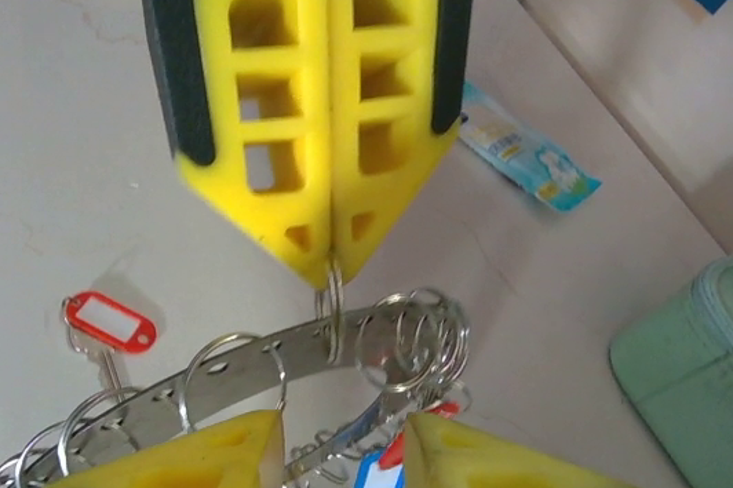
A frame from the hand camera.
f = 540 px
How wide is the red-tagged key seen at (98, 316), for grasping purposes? 0.022 metres
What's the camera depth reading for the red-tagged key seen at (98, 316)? 0.282 metres
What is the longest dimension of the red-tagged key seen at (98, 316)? 0.049 metres
